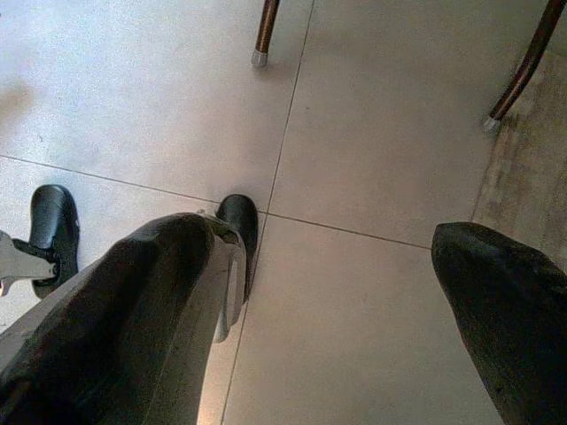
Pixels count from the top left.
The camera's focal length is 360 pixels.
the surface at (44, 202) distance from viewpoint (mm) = 587
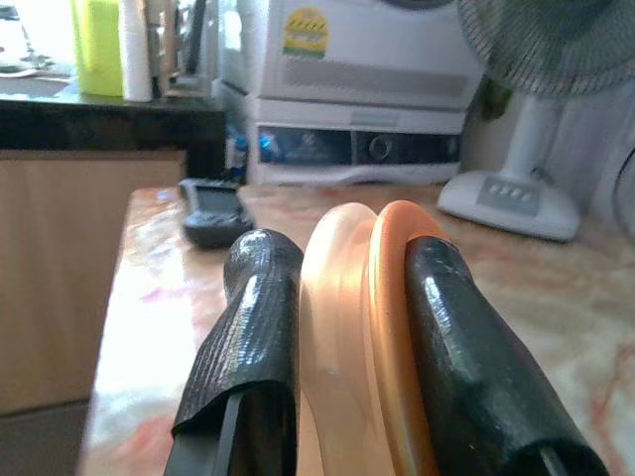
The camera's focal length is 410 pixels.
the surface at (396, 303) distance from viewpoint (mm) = 73
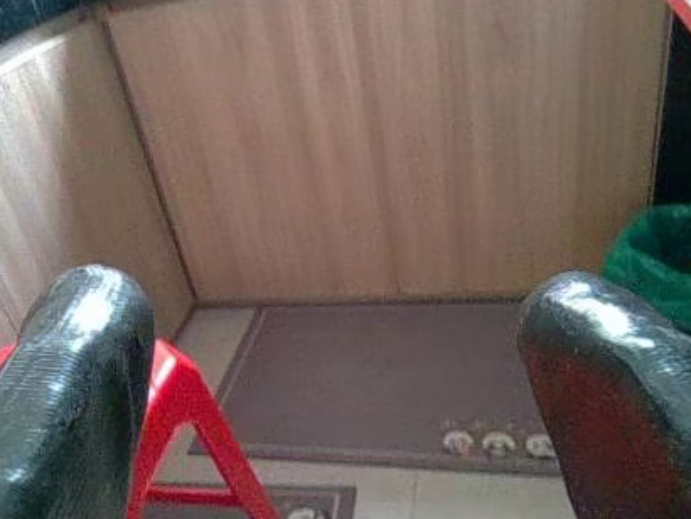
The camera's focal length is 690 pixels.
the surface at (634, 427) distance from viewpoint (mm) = 73
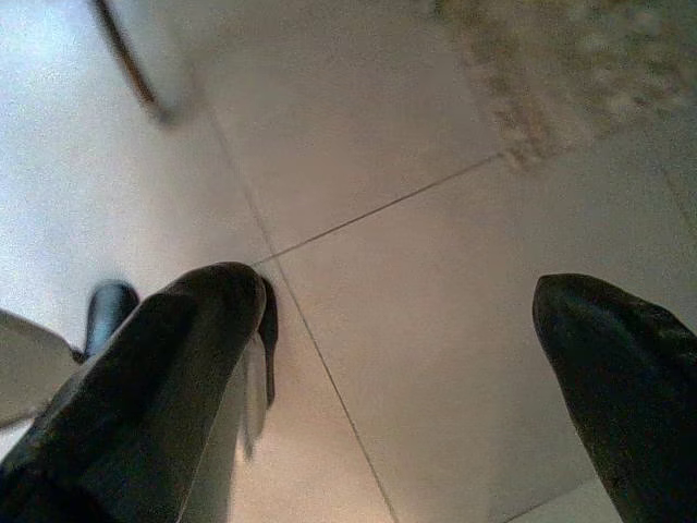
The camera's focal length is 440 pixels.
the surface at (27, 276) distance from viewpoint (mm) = 619
